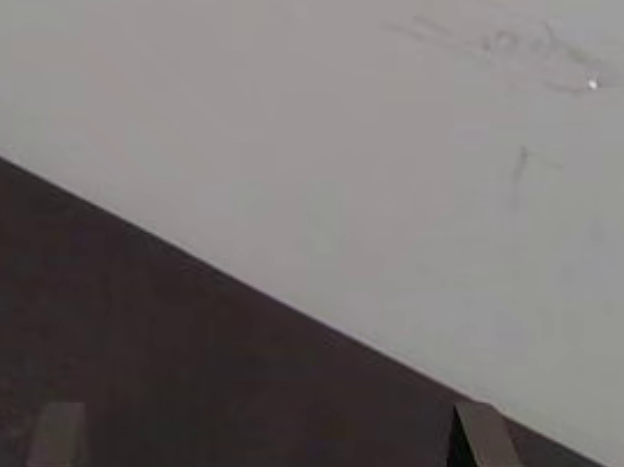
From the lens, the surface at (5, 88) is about 44 cm away.
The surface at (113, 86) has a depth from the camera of 43 cm.
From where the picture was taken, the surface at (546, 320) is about 43 cm away.
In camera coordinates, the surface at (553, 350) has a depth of 44 cm.
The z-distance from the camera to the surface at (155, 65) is 42 cm.
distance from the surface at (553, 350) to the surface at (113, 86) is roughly 24 cm
